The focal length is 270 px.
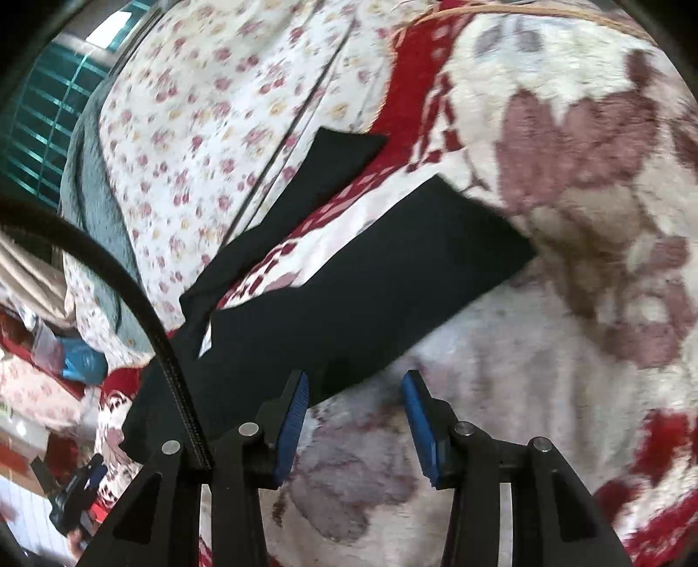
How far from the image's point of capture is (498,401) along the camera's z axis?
0.332 ft

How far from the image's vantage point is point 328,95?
0.284 meters

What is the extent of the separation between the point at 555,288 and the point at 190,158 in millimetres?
538

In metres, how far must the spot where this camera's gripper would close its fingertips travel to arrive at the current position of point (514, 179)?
0.163

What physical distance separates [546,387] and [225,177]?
0.465 m

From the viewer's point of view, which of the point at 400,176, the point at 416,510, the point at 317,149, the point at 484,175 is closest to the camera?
the point at 416,510

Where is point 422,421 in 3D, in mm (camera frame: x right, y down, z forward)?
(24, 38, 83)

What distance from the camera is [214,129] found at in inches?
13.48

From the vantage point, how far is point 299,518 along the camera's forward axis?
4.80 inches

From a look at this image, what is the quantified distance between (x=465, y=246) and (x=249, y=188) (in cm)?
34.9

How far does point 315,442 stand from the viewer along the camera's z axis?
14.6 cm

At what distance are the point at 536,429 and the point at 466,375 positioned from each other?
0.143 ft

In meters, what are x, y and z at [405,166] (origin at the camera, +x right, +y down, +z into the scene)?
(0.056, -0.150, 0.251)

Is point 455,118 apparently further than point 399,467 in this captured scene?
Yes

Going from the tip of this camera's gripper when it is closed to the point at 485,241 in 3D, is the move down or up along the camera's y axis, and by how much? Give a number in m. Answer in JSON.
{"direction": "up", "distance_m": 0.074}

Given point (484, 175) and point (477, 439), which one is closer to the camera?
point (477, 439)

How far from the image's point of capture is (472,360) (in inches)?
4.63

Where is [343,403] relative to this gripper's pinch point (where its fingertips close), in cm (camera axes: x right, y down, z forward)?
(-0.5, 1.7, 1.8)

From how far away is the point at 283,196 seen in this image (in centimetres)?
33.2

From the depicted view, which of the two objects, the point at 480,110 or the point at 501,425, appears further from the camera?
the point at 480,110

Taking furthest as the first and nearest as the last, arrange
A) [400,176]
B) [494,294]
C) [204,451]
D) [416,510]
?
1. [400,176]
2. [494,294]
3. [416,510]
4. [204,451]

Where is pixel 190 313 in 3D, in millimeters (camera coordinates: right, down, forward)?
(-273, 8, 399)

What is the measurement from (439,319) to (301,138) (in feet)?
1.087

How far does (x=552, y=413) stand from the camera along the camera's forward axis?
0.275 feet

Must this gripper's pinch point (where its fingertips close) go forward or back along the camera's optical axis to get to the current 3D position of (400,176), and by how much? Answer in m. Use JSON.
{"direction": "forward", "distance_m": 0.114}

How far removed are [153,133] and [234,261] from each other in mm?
337

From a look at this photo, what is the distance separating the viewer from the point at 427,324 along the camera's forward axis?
0.138 m
